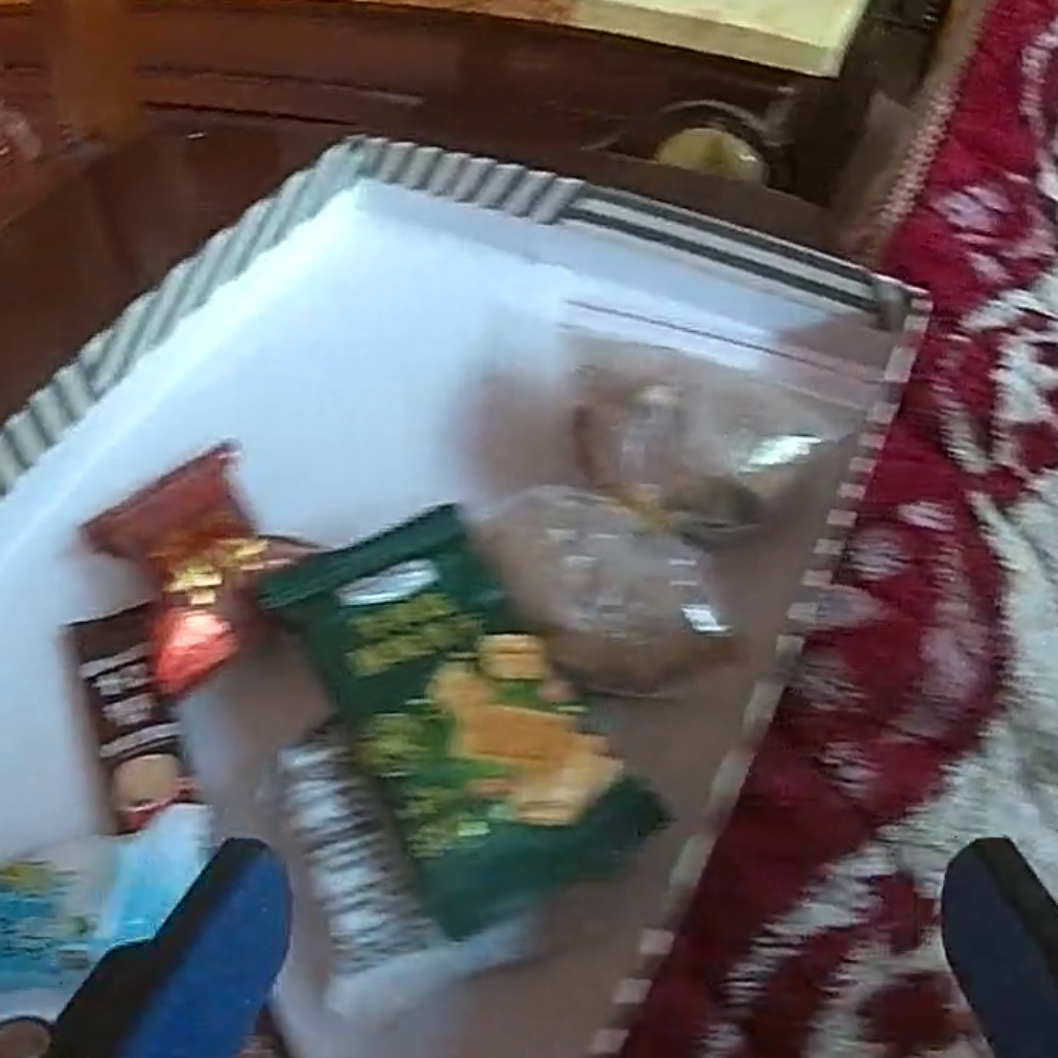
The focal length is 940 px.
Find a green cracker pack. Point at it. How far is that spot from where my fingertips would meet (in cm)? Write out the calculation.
Where the fingertips would meet: at (611, 840), depth ≈ 13.1 cm
Green cracker pack: at (512, 800), depth ≈ 18.3 cm
Ahead = object depth - fingertip depth = 18.3 - 13.1 = 5.2 cm
Right of the fingertips ≈ -2.0 cm
Down from the fingertips ≈ 0.6 cm
Distance = √(ahead² + right² + down²) = √(5.2² + (-2.0)² + 0.6²) = 5.6 cm
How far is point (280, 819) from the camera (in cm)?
20.3
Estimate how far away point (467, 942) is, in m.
0.173
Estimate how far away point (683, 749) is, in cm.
21.6
